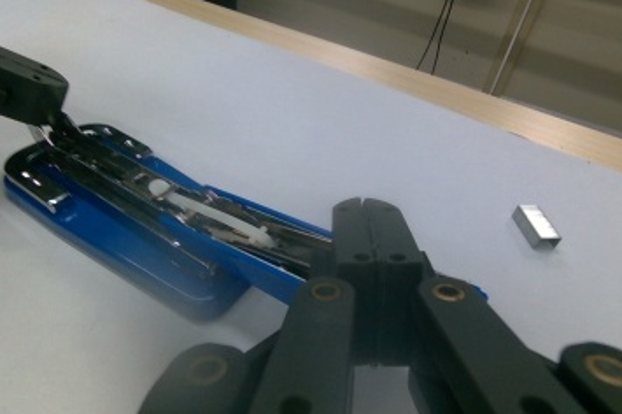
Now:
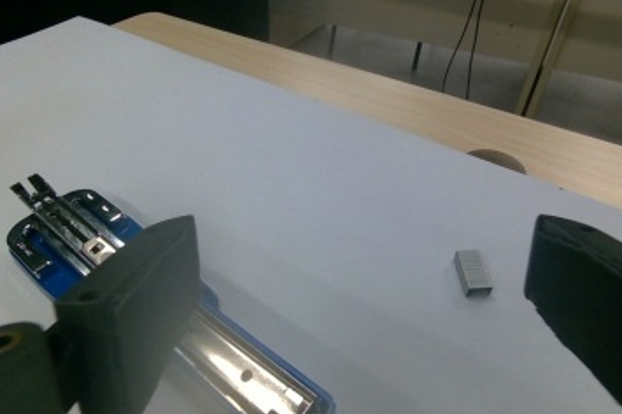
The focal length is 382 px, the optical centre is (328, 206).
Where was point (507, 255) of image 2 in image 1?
[560, 213]
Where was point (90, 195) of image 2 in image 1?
[107, 130]
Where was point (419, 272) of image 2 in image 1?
[483, 225]
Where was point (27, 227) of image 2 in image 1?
[32, 155]
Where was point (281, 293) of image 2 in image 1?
hidden
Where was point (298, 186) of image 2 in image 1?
[339, 142]
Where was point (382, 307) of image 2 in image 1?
[456, 256]
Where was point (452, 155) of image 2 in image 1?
[484, 126]
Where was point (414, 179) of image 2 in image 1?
[454, 144]
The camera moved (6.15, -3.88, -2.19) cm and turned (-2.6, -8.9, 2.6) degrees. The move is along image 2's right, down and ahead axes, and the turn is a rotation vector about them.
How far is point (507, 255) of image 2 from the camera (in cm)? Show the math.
In image 1: (560, 213)
Lens distortion: small
With the camera's turn undone = (560, 213) rotated by (2.6, 8.9, -2.6) degrees = (650, 182)
Shift in x = 650 - 507 = 143 px
Pixels from centre = 650 - 328 = 322 px
Depth = (focal length · move right - pixels from centre · move ahead) / shift = (382 · 6.15 - 322 · (-2.19)) / 143 = (2349.3 - (-705.18)) / 143 = 3054.48 / 143 = 21.4 cm
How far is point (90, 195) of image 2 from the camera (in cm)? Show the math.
In image 1: (107, 130)
Lens distortion: small
With the camera's turn undone = (107, 130) rotated by (2.6, 8.9, -2.6) degrees = (175, 126)
Shift in x = 175 - 90 = 85 px
Pixels from centre = 175 - 328 = -153 px
Depth = (focal length · move right - pixels from centre · move ahead) / shift = (382 · 6.15 - (-153) · (-2.19)) / 85 = (2349.3 - 335.07) / 85 = 2014.23 / 85 = 23.7 cm
